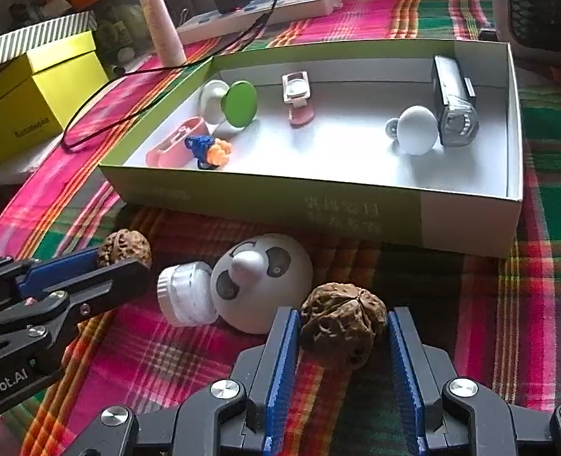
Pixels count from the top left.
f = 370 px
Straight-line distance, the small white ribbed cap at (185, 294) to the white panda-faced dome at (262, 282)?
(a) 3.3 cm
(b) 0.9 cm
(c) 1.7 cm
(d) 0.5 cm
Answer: (a) 3.3 cm
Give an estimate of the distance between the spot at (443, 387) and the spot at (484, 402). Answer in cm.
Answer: 1.1 cm
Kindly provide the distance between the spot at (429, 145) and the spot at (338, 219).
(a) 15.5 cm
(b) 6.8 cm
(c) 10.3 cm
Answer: (b) 6.8 cm
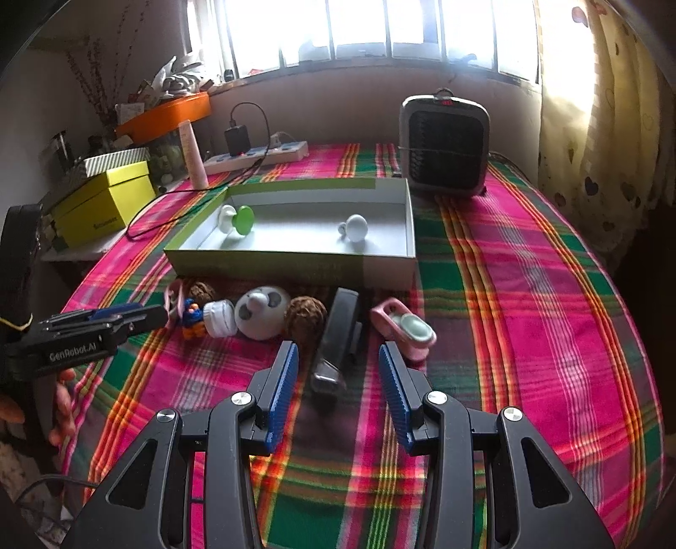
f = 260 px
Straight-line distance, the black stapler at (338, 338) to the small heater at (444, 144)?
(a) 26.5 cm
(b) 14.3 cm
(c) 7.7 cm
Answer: (a) 26.5 cm
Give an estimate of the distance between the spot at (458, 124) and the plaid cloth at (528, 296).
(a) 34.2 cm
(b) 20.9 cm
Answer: (b) 20.9 cm
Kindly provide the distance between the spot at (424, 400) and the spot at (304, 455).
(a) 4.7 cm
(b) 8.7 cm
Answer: (b) 8.7 cm
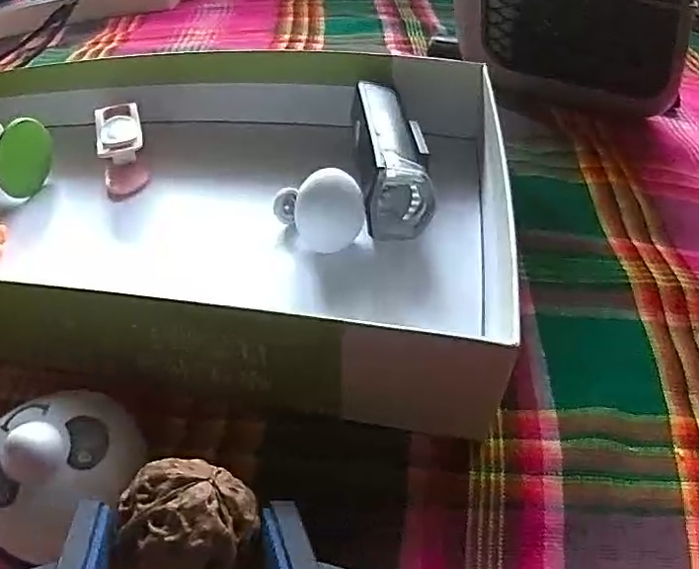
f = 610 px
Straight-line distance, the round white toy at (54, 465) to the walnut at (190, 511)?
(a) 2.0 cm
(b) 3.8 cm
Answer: (b) 3.8 cm
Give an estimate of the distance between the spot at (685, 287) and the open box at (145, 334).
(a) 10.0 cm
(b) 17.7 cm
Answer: (b) 17.7 cm
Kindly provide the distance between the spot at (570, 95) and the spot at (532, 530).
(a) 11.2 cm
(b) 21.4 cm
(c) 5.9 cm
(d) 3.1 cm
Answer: (b) 21.4 cm
